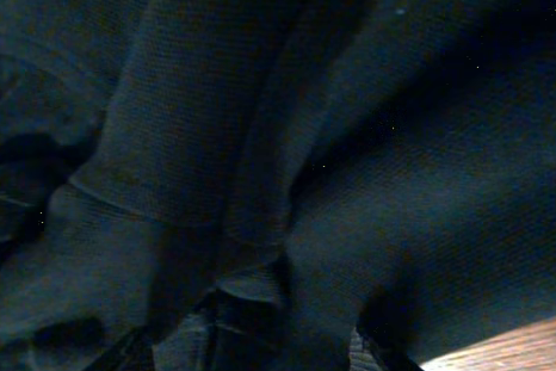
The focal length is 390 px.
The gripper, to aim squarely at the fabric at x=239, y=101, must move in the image up.
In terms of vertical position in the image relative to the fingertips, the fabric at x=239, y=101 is further up.
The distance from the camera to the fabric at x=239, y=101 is 7.9 centimeters.
